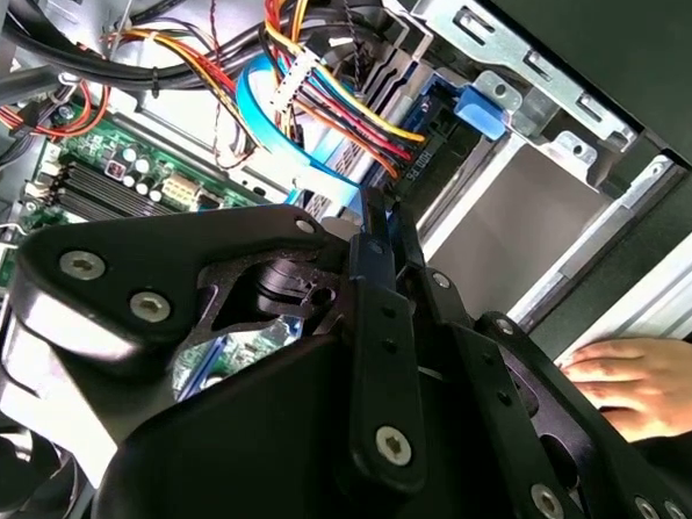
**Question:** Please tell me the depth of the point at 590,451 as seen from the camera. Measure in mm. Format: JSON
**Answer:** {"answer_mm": 90}

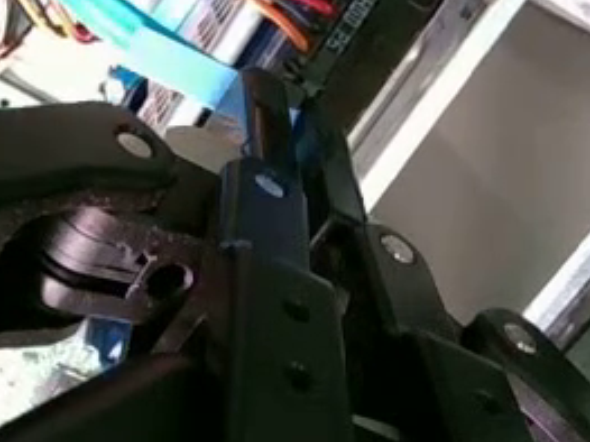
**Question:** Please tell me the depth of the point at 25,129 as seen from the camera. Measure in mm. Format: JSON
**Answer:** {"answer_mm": 101}

